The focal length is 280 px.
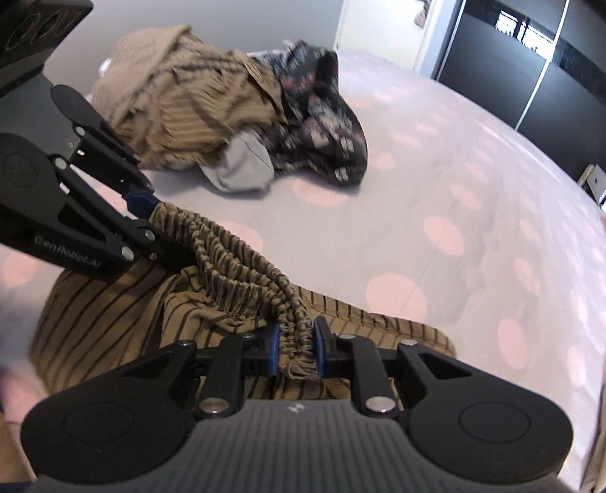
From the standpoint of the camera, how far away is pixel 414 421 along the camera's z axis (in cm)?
4.7

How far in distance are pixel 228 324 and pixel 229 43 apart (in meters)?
1.97

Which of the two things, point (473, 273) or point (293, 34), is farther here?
point (293, 34)

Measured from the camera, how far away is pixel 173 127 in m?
0.27

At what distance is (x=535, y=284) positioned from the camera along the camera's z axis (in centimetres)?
31.2

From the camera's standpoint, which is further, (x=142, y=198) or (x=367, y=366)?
(x=142, y=198)

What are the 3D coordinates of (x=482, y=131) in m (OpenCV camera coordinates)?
(0.590, -0.394, 0.706)

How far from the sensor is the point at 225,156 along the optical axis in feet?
0.96

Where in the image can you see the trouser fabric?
(99, 303)

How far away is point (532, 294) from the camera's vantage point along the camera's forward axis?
0.30 metres

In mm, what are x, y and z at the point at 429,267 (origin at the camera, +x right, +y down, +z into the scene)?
(146, 15, 295)

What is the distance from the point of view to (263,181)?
0.31m

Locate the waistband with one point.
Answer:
(242, 266)

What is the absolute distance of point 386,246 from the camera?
30.4 centimetres

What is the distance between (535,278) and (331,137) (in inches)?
14.70

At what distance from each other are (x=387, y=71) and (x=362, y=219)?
0.98 metres

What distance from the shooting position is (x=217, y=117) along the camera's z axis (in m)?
0.28

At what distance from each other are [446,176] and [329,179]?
240mm

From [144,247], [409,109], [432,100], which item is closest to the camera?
[144,247]
